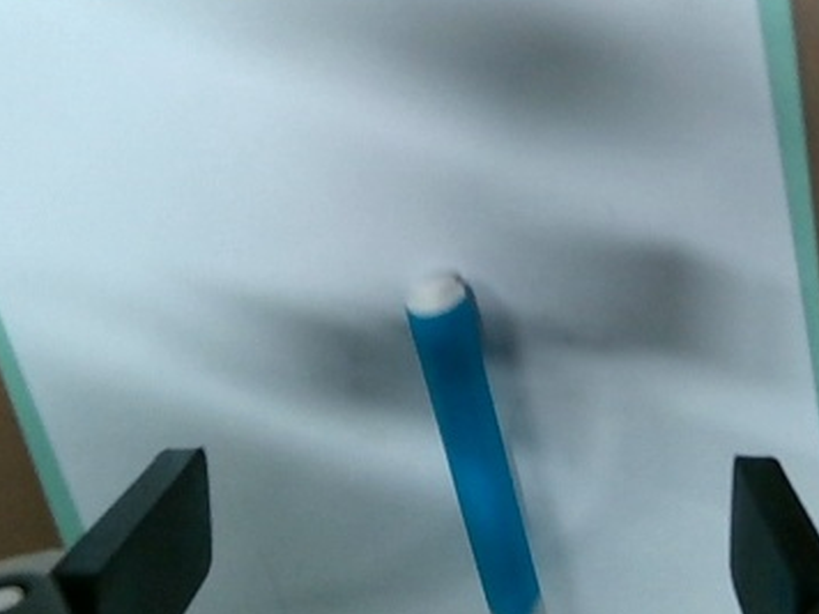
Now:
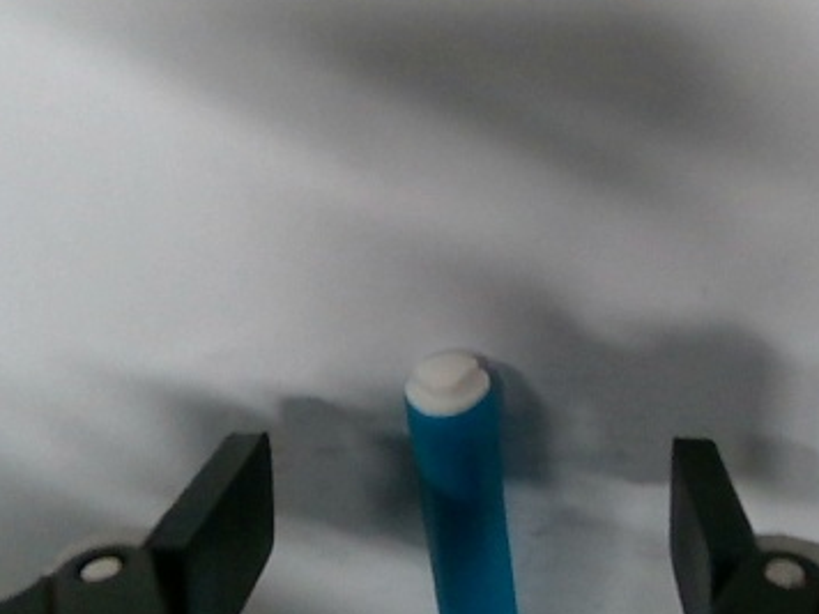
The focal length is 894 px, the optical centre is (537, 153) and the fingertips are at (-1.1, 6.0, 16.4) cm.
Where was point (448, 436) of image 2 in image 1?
[439, 336]
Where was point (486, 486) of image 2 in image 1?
[474, 382]
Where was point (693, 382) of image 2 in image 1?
[621, 280]
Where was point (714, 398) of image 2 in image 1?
[638, 291]
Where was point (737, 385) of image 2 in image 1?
[655, 282]
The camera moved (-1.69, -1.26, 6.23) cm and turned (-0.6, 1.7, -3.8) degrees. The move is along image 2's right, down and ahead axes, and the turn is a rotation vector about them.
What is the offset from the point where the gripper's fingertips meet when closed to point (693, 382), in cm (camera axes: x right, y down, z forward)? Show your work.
Match in image 1: (621, 280)
Lens distortion: small
Corrected for the turn = (621, 280) rotated by (0.6, -1.7, 3.8) degrees = (586, 275)
Disparity in x = 586 - 693 = -107 px
Pixels from centre = 586 - 537 = 49 px
Depth = (focal length * move right - pixels from centre * move ahead) / disparity = (894 * (-1.69) - 49 * 6.23) / (-107) = (-1510.86 - 305.27) / (-107) = -1816.13 / (-107) = 17.0 cm
Right of the camera = (x - centre x) * depth / focal length = (693 - 537) * 17.0 / 894 = 3.0 cm
Down from the camera = (y - centre y) * depth / focal length = (382 - 153) * 17.0 / 894 = 4.4 cm
From the fingertips = (right, down, depth) - fingertips = (3.0, 4.4, 17.0) - (-1.1, 6.0, 16.4) = (4.1, -1.6, 0.6) cm
Is that point where the fingertips would close? maybe
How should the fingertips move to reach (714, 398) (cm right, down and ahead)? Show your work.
Match in image 1: (638, 291)
Lens distortion: small
Corrected for the turn = (638, 291) rotated by (0.6, -1.7, 3.8) degrees = (602, 287)
Disparity in x = 602 - 714 = -112 px
Pixels from centre = 602 - 537 = 65 px
Depth = (focal length * move right - pixels from centre * move ahead) / disparity = (894 * (-1.69) - 65 * 6.23) / (-112) = (-1510.86 - 404.95) / (-112) = -1915.81 / (-112) = 17.1 cm
Right of the camera = (x - centre x) * depth / focal length = (714 - 537) * 17.1 / 894 = 3.4 cm
Down from the camera = (y - centre y) * depth / focal length = (398 - 153) * 17.1 / 894 = 4.7 cm
From the fingertips = (right, down, depth) - fingertips = (3.4, 4.7, 17.1) - (-1.1, 6.0, 16.4) = (4.5, -1.3, 0.7) cm
Is that point where the fingertips would close? maybe
